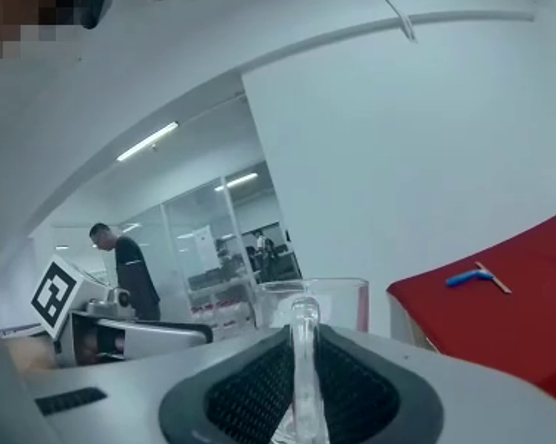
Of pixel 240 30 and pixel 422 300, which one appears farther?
pixel 240 30

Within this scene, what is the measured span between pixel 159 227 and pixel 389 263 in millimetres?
3660

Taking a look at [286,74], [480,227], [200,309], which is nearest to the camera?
[480,227]

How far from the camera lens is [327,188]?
1.048m

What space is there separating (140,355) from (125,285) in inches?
63.90

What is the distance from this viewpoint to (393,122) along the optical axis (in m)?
0.959

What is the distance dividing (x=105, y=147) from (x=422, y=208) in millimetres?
2110

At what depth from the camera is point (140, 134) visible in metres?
1.456

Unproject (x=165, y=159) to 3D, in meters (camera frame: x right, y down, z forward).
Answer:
(-1.866, -1.009, 3.448)

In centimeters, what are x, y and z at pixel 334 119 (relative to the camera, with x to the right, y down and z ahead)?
(28.0, -52.2, 104.1)

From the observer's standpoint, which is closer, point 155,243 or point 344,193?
point 344,193

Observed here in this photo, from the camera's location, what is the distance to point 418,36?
904mm

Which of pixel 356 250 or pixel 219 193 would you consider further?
pixel 219 193

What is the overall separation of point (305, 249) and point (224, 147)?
2663 millimetres

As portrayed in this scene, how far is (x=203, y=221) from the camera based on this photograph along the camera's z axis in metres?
3.498

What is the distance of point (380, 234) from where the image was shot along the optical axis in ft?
3.201

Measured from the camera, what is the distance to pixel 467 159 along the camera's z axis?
2.797 feet

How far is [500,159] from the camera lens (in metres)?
0.793

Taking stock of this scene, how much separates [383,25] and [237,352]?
5.265ft

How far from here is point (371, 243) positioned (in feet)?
3.238

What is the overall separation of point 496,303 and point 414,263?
493mm

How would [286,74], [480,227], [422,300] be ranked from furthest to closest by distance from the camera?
[286,74]
[480,227]
[422,300]

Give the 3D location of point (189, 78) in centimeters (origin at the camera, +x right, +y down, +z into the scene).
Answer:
(-57.9, -88.8, 122.1)
